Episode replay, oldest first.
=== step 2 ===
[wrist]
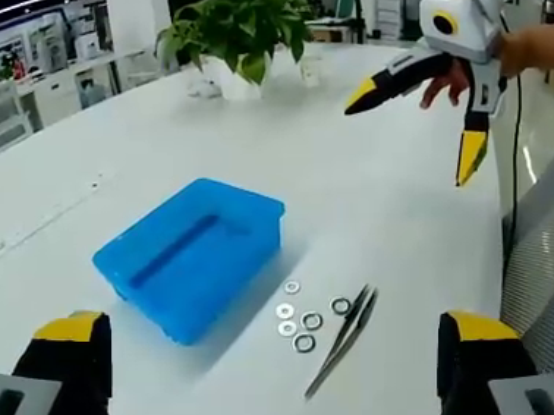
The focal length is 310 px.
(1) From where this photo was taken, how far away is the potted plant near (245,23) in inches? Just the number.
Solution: 21.6
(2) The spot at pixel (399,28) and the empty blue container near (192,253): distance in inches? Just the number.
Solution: 265.6
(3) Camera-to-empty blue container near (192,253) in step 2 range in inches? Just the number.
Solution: 13.0
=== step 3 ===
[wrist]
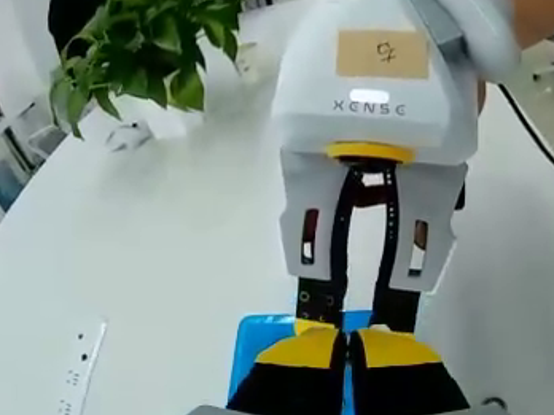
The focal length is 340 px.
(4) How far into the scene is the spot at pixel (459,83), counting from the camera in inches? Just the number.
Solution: 3.6
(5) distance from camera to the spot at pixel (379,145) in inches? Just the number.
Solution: 3.7
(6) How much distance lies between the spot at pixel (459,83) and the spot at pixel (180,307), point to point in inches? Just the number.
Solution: 13.4
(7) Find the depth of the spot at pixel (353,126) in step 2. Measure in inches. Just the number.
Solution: 23.1
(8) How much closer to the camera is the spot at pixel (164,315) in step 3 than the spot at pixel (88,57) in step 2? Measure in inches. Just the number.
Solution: 91.5
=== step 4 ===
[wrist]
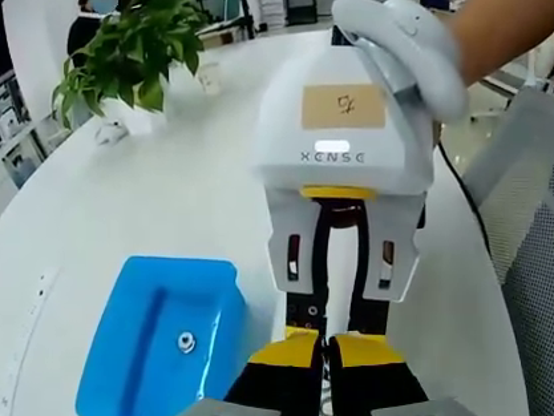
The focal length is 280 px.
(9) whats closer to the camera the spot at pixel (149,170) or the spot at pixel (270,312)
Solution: spot at pixel (270,312)
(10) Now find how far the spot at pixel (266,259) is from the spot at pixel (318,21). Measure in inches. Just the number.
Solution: 257.8
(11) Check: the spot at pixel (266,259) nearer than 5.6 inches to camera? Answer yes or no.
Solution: No
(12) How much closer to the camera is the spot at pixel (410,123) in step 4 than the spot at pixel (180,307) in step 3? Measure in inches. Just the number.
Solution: 10.2
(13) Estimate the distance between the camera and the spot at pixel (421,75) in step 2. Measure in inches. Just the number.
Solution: 11.0
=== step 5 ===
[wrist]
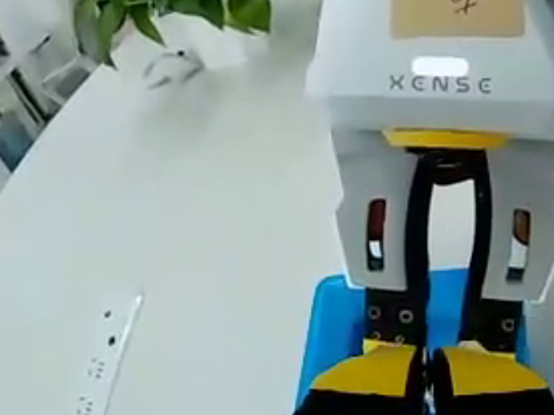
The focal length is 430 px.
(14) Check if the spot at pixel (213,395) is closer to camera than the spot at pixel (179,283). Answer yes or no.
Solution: Yes
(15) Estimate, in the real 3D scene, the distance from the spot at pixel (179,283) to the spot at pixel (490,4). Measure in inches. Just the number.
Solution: 14.4
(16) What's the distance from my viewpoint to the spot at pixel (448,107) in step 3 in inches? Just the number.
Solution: 3.1
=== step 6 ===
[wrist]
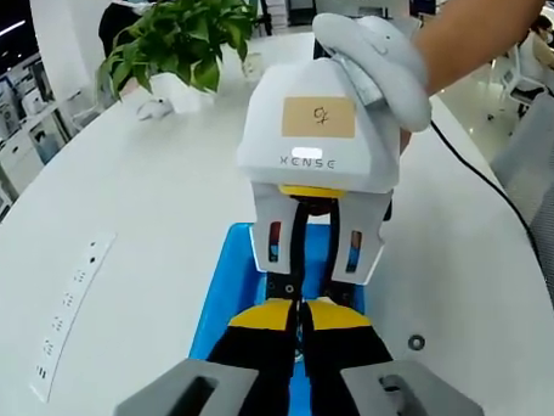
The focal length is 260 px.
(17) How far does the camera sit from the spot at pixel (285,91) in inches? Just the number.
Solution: 3.5
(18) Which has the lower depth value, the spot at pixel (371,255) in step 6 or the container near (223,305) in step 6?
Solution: spot at pixel (371,255) in step 6
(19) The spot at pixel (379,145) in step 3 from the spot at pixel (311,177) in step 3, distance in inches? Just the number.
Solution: 2.5
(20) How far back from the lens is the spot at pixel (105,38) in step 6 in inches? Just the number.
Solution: 35.8
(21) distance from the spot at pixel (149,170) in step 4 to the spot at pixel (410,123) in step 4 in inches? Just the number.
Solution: 18.9
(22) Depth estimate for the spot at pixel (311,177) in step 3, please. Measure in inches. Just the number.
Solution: 6.1
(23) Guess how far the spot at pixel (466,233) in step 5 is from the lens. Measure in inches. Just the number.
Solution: 11.5
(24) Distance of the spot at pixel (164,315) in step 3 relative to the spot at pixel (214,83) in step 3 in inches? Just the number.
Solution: 24.5
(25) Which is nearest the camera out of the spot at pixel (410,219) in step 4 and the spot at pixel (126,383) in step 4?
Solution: spot at pixel (410,219) in step 4
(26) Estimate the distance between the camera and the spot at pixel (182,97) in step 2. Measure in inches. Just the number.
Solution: 33.7
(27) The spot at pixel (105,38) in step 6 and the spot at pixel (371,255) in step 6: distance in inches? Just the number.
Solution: 60.6
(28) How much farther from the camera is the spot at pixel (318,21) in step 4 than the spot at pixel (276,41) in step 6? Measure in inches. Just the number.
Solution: 157.9
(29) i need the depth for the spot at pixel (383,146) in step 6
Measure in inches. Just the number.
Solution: 3.6
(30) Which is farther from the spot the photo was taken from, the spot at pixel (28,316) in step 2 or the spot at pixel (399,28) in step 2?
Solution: spot at pixel (399,28) in step 2
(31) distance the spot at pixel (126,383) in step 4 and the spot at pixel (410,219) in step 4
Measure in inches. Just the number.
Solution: 10.7
